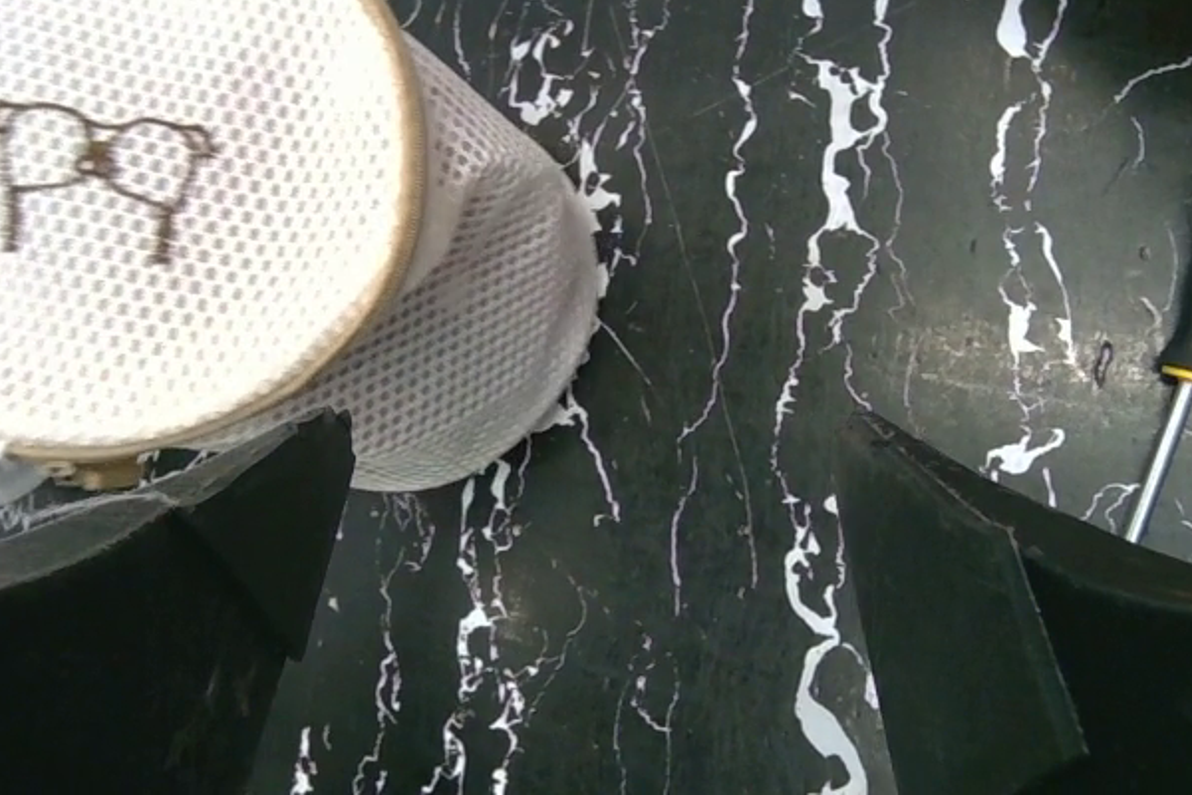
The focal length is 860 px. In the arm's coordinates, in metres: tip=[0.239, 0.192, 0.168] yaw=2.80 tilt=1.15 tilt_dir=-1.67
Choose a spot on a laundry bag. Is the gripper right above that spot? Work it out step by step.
Laundry bag: pixel (263, 233)
Going straight down, the gripper lands at: (824, 469)
Error right in the picture: about -0.106 m
Error up in the picture: about 0.058 m
Picture right, in the arm's axes = (cos(yaw), sin(yaw)) = (cos(2.80), sin(2.80)) = (-0.942, 0.335)
Picture up, in the arm's axes = (-sin(yaw), cos(yaw)) = (-0.335, -0.942)
Move = error right * picture right + error up * picture up = -0.106 * (-0.942, 0.335) + 0.058 * (-0.335, -0.942) = (0.080, -0.090) m
Target = tip + move = (0.239, 0.192) + (0.080, -0.090) = (0.319, 0.102) m
Length of the move = sqrt(0.080^2 + (-0.090)^2) = 0.120 m
Lined up (within 0.02 m)? 0.120 >= 0.02, so no
